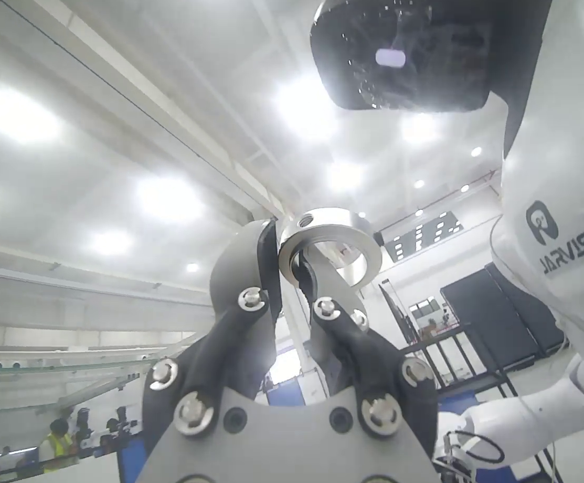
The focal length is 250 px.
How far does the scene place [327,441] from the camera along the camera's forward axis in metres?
0.054

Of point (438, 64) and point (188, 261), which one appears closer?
point (438, 64)

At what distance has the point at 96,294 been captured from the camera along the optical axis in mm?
4172

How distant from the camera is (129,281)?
4186 mm

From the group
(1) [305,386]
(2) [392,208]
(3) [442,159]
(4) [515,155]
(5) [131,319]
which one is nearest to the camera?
(4) [515,155]

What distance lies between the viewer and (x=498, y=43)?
205 mm

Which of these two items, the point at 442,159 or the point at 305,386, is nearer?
the point at 305,386

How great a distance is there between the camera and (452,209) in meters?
6.796

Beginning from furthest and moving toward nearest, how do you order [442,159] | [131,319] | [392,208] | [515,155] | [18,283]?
[392,208], [442,159], [131,319], [18,283], [515,155]

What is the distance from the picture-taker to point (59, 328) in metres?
3.842

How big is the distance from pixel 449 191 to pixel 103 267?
8379mm

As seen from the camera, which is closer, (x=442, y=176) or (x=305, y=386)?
(x=305, y=386)

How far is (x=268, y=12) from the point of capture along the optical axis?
3.524 metres

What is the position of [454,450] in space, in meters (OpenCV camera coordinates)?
(0.266, 0.341, 0.379)

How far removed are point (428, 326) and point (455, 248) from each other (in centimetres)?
243.3

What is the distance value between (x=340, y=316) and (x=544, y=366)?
4940mm

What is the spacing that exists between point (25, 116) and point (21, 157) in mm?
556

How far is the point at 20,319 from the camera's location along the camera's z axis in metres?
3.435

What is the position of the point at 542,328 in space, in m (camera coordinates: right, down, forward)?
(3.869, 1.335, 3.594)

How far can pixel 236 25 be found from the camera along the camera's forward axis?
3.616m

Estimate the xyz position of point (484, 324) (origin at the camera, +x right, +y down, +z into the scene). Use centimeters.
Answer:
(317.7, 136.2, 398.8)

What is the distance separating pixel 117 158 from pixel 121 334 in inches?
127.97

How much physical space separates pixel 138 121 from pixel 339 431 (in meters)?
5.033
